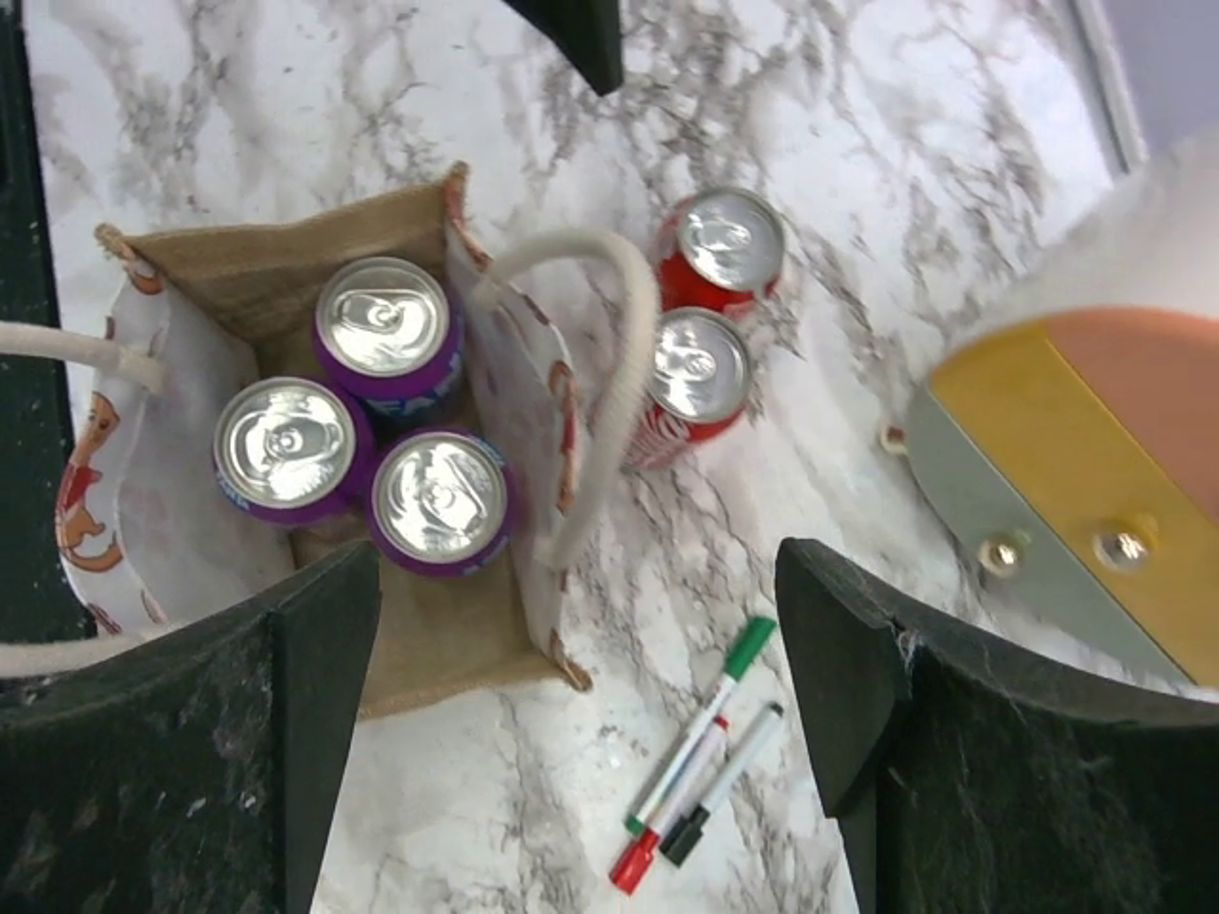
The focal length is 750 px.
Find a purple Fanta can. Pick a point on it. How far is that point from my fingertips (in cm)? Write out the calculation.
Where the fingertips would meet: pixel (578, 552), depth ≈ 14.9 cm
Purple Fanta can: pixel (387, 328), depth ≈ 31.8 cm
Ahead = object depth - fingertip depth = 31.8 - 14.9 = 16.9 cm
Right of the fingertips ≈ -8.9 cm
Down from the fingertips ≈ -7.4 cm
Distance = √(ahead² + right² + down²) = √(16.9² + (-8.9)² + (-7.4)²) = 20.5 cm
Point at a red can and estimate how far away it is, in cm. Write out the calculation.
Position in the image: (717, 252)
Edges: (656, 242), (782, 260)
Span in pixels = √((782 - 656)² + (260 - 242)²) = 127 px
Actual span ≈ 6.1 cm
Distance = focal length × actual span / span in pixels = 750 × 6.1 / 127 = 36.0 cm
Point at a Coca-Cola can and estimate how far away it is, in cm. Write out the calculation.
Position in the image: (699, 381)
Edges: (679, 454), (716, 314)
Span in pixels = √((716 - 679)² + (454 - 314)²) = 145 px
Actual span ≈ 6.8 cm
Distance = focal length × actual span / span in pixels = 750 × 6.8 / 145 = 35.2 cm
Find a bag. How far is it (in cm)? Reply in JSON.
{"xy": [235, 290], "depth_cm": 32.4}
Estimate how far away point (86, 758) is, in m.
0.063
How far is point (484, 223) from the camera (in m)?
0.457
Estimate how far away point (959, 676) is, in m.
0.079
